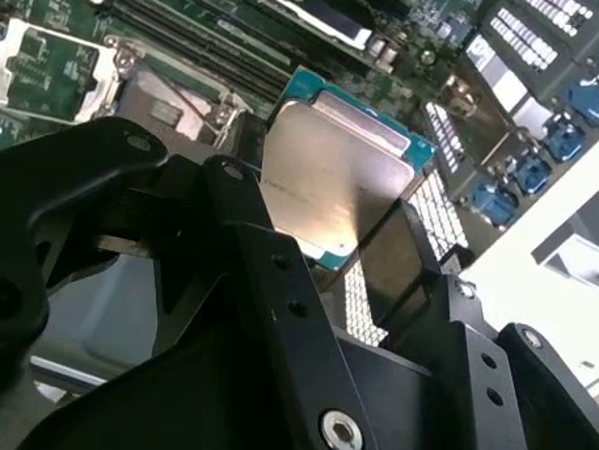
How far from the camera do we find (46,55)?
326 millimetres

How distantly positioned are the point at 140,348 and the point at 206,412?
0.888 ft

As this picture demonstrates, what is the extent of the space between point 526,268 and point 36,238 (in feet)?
1.467

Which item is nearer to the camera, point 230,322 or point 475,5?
point 230,322

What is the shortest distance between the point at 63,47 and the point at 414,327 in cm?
30.2

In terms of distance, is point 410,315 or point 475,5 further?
point 475,5

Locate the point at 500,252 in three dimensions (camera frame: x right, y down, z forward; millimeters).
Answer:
(85, 12, 220)

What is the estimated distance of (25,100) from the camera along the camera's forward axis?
1.133ft

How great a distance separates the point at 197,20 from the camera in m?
0.308

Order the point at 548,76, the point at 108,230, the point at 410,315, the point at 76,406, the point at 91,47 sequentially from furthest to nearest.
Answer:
the point at 91,47 > the point at 548,76 > the point at 410,315 > the point at 108,230 > the point at 76,406

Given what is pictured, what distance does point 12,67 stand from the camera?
0.331m

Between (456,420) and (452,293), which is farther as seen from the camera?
(452,293)

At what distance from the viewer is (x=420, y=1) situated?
0.298m

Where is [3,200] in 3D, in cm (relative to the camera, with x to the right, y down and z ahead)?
(-4.3, -0.4, 7.5)

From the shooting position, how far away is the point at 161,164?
0.351 ft

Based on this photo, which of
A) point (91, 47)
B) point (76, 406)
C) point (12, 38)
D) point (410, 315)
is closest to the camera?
point (76, 406)

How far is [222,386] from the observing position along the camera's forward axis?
2.82 inches

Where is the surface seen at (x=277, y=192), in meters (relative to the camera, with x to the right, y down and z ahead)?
(-0.006, -0.009, 0.145)

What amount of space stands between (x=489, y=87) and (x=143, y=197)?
0.714 feet

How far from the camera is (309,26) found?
0.789 ft

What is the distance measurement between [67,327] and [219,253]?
25.2 cm

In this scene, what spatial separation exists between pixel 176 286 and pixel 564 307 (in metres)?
0.474

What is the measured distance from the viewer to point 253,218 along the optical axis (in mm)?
98
